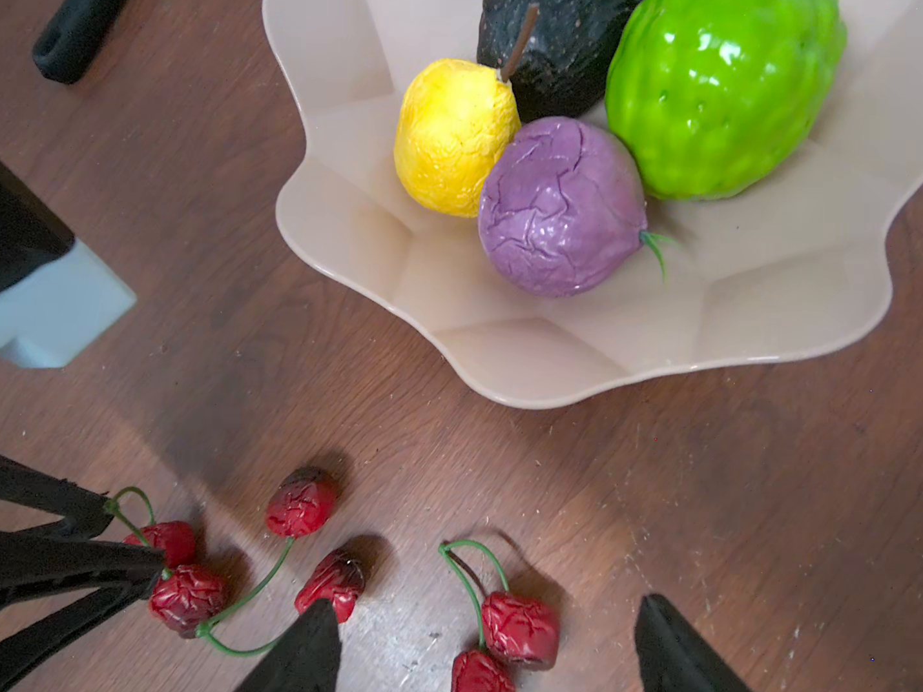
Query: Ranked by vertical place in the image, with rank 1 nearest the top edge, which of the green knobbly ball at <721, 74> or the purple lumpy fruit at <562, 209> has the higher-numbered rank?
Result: The purple lumpy fruit.
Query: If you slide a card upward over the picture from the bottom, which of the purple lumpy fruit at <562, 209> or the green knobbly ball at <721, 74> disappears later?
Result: The green knobbly ball.
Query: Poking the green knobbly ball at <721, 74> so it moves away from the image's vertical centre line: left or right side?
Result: Left.
